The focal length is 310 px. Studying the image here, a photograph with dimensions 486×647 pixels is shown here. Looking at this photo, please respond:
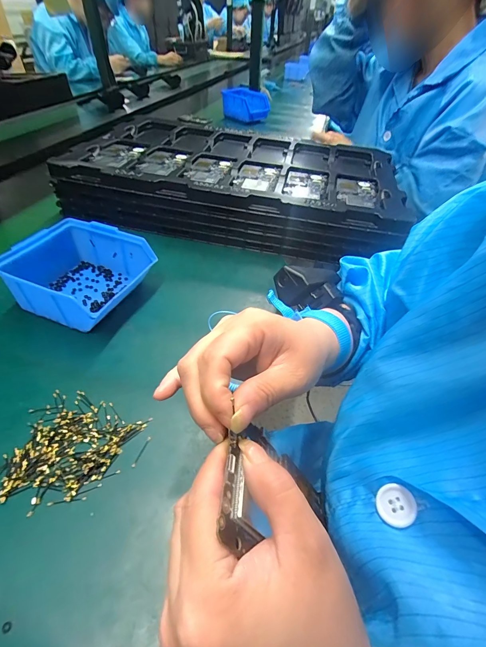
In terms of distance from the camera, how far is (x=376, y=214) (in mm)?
433

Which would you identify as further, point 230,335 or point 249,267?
point 249,267

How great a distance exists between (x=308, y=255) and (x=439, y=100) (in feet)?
1.466

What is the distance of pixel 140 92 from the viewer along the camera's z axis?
127.6 cm

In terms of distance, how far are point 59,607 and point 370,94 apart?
1044mm

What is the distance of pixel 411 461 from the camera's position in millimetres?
174

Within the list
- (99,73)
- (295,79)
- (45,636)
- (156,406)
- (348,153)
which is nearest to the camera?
(45,636)

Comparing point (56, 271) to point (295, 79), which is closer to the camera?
point (56, 271)

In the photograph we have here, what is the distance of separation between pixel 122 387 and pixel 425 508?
10.34 inches

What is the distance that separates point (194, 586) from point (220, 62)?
2.952 m

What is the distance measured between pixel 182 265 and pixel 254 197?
146mm

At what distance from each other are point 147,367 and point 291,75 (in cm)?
197.5

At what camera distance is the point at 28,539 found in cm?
21.7

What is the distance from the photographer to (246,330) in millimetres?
168

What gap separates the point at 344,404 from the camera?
22.1cm

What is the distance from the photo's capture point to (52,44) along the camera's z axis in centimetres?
137.3

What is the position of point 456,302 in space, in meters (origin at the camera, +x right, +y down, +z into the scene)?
(0.117, -0.011, 0.169)

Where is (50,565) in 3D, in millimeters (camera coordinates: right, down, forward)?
(-130, 164, 209)

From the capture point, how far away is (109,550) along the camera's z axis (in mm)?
217

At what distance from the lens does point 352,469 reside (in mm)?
194

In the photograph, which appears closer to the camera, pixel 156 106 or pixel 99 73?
pixel 156 106

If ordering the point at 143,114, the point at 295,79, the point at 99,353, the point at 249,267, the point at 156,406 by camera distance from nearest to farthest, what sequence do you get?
the point at 156,406
the point at 99,353
the point at 249,267
the point at 143,114
the point at 295,79

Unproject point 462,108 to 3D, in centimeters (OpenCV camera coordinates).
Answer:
(40.3, -39.6, 56.5)
